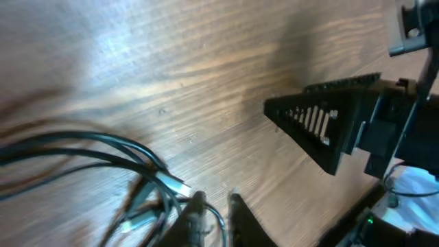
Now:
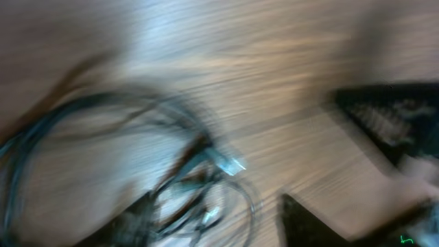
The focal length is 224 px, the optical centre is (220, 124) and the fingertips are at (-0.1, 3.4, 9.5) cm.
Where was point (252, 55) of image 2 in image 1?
[194, 73]
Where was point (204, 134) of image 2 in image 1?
[153, 158]
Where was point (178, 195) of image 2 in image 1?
[139, 225]
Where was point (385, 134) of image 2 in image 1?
[320, 135]
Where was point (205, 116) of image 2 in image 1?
[155, 138]
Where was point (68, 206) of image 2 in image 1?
out of view
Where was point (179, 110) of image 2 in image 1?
[122, 141]
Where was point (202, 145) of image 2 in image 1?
[152, 170]
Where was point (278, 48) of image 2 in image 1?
[218, 63]
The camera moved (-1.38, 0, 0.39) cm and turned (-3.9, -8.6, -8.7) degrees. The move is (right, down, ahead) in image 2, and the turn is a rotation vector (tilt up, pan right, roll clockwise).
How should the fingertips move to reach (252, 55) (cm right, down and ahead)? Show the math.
Match in image 1: (194, 73)
Lens distortion: small, but the parallax is too slight for a reliable depth
Estimated depth ≈ 18.1 cm
Right of the camera = (x - centre x) * depth / focal length = (252 - 220) * 18.1 / 224 = 2.6 cm
Down from the camera = (y - centre y) * depth / focal length = (55 - 124) * 18.1 / 224 = -5.6 cm
From the fingertips = (right, down, depth) - fingertips = (2.6, -5.6, 18.1) - (-0.1, 3.4, 9.5) = (2.7, -9.0, 8.6) cm
Between the fingers? no
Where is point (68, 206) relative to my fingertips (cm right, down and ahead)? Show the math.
Match in image 1: out of view, so can't triangulate
Estimated depth ≈ 17.1 cm
Right of the camera ≈ -11.7 cm
Down from the camera ≈ 6.4 cm
From the fingertips = (right, down, depth) - fingertips = (-11.7, 6.4, 17.1) - (-0.1, 3.4, 9.5) = (-11.6, 3.0, 7.6) cm
Between the fingers? no
